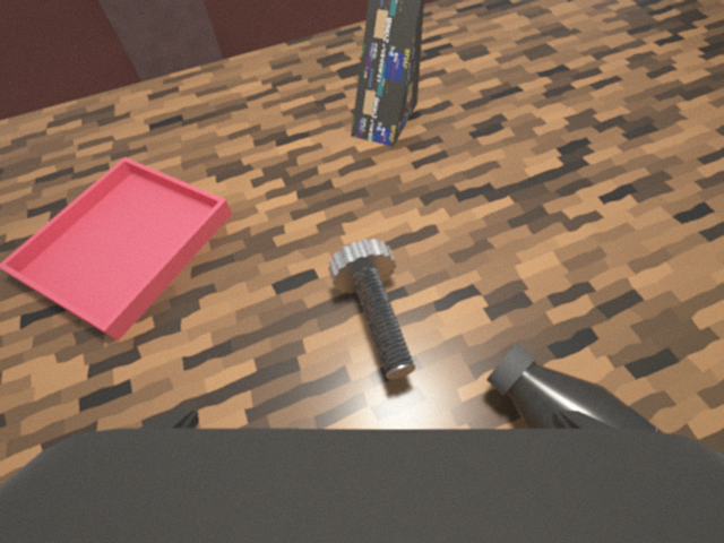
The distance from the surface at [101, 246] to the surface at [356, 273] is 23cm.
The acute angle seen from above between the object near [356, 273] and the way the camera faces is 12°.
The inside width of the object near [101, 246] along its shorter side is 11cm.
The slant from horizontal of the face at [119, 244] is 0°.
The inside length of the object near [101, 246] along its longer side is 13cm.
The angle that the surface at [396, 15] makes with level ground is 60°.
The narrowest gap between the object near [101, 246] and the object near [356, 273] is 12cm.
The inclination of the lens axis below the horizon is 57°.
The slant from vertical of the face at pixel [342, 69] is 90°.
